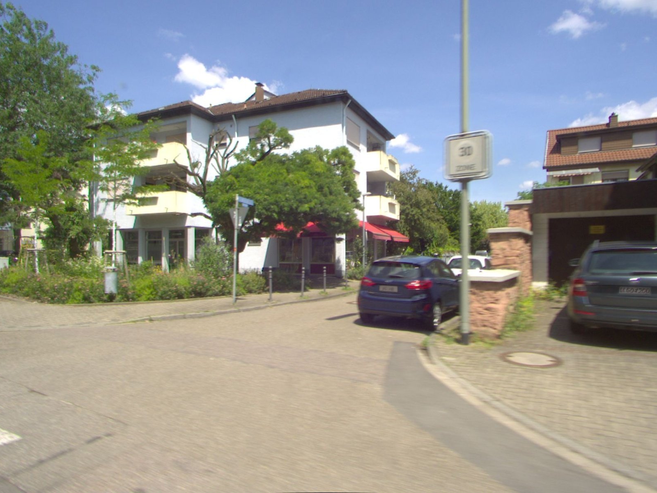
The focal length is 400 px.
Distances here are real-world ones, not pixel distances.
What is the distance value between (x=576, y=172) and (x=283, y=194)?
23767mm

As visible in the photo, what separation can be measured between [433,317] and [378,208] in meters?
18.3

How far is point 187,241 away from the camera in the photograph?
2729 cm

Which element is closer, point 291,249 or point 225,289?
point 225,289

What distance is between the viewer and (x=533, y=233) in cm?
1073

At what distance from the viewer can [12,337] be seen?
734 centimetres

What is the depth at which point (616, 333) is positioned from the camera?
6.76 meters

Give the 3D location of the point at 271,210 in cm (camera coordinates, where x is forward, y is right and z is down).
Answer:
(1381, -195, -118)

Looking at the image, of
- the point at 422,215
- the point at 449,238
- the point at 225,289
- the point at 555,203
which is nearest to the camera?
the point at 555,203

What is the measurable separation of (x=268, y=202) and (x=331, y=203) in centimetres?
366

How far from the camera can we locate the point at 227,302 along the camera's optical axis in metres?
11.9

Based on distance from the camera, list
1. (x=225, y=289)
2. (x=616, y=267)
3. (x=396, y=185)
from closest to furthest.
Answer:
(x=616, y=267), (x=225, y=289), (x=396, y=185)

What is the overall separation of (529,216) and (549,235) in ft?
3.06

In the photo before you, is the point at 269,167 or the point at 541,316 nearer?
the point at 541,316

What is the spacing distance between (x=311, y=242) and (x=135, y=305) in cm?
1319

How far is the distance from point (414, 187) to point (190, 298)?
20914 mm

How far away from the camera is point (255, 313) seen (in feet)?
35.2

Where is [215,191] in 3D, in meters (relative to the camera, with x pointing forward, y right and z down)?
(16.33, -4.57, -2.15)

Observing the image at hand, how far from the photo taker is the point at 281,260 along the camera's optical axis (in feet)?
80.6

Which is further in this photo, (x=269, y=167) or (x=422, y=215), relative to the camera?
(x=422, y=215)

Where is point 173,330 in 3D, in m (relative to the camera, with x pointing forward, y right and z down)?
(8.17, -3.16, 1.65)

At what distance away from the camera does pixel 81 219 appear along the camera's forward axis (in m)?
21.7

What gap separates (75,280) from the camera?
12301 mm
